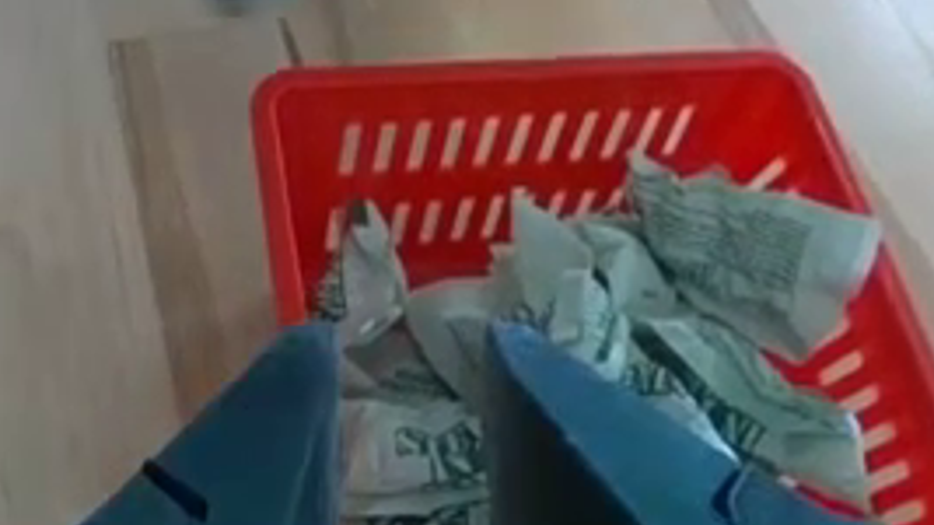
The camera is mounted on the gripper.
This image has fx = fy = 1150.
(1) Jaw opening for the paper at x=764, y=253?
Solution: 2.5 centimetres.
